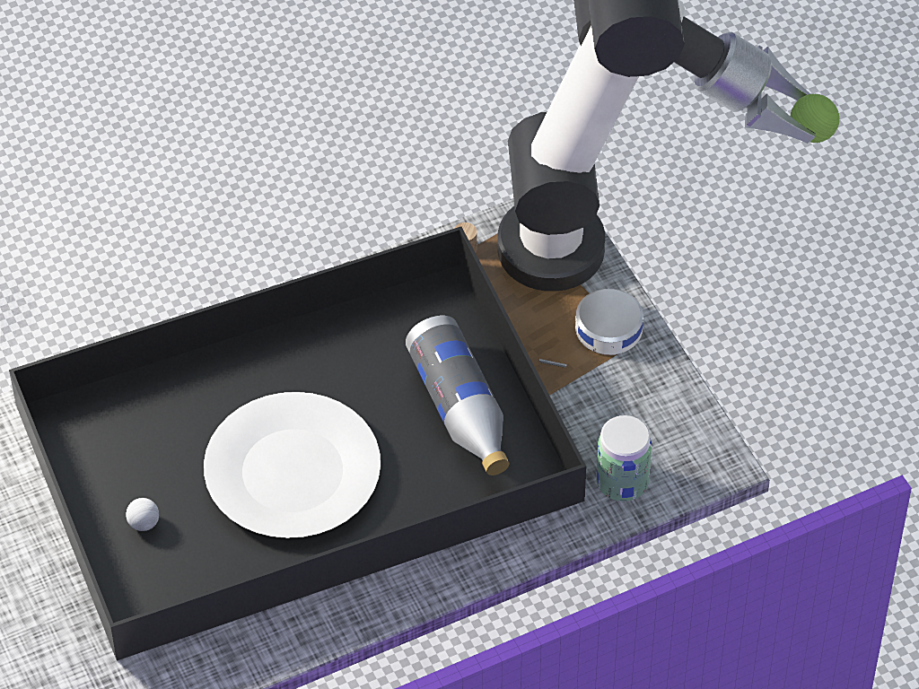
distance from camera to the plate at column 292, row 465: 3.9 metres
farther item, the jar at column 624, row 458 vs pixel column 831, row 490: Pixel column 831, row 490
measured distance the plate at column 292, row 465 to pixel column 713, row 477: 0.5 metres
